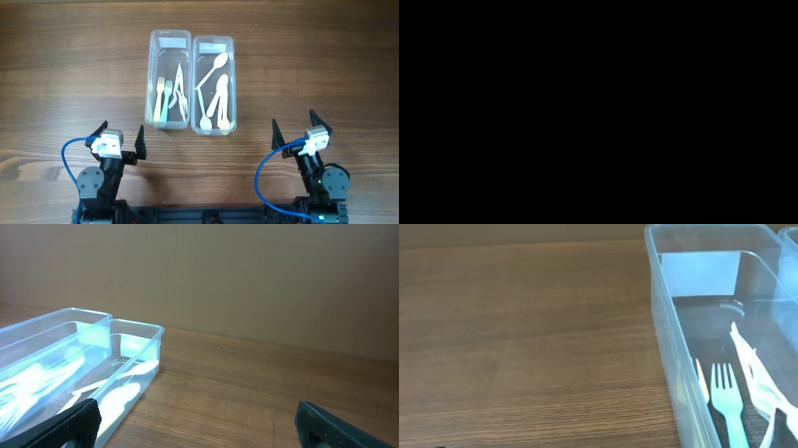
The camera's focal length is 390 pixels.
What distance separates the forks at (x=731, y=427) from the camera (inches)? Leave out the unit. 11.9
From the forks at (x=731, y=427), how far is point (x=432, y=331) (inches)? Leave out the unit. 12.7
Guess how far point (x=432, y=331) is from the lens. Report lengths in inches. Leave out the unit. 17.1
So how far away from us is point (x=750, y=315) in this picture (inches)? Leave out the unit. 16.7
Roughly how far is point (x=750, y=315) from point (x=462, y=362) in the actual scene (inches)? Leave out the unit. 12.2
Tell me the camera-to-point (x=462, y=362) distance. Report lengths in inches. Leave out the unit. 15.3
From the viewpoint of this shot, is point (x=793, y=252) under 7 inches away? no
